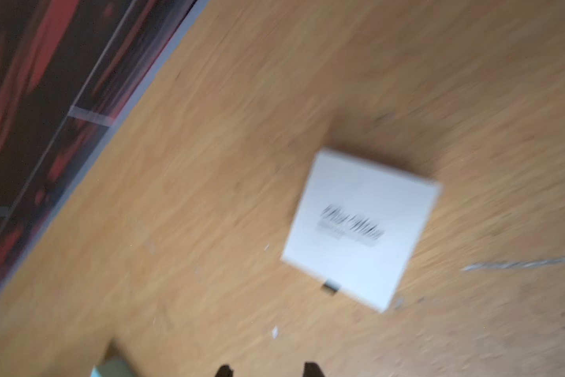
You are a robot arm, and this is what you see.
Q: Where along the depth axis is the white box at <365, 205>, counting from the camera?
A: 7 inches
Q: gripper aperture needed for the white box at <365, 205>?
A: 3 inches
